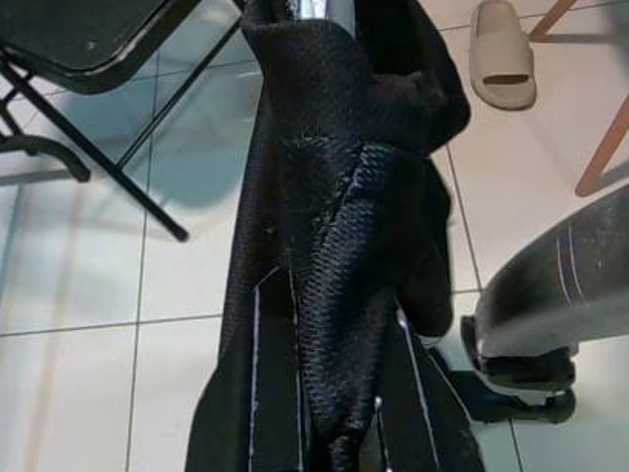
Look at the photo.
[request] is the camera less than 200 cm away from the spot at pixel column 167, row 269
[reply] yep
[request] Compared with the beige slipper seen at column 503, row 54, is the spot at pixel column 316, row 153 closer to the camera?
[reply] yep
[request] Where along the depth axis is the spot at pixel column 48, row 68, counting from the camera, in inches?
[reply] about 31.5 in
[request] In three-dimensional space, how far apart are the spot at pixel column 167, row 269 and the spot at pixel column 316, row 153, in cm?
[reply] about 96.4 cm
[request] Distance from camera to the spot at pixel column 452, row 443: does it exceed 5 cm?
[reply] yep
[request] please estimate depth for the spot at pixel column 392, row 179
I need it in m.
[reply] about 0.080 m
